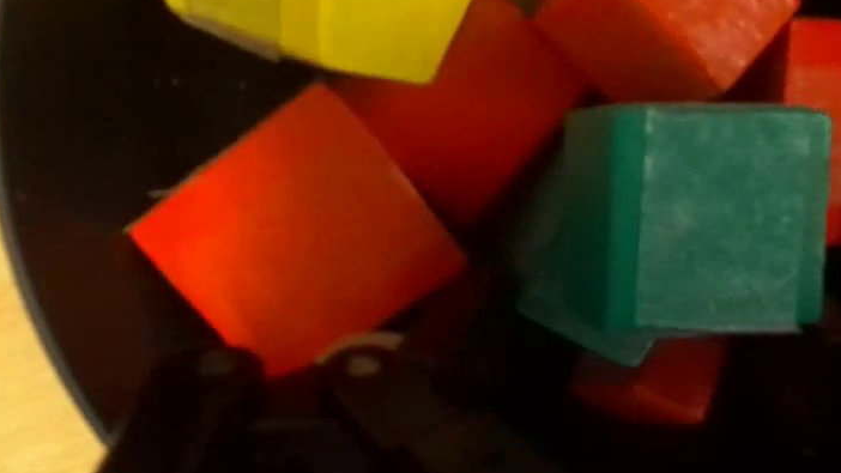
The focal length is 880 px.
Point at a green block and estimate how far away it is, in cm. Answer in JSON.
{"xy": [730, 219], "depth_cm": 11.9}
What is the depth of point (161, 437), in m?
0.101
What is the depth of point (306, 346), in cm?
14.7
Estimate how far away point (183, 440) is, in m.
0.101
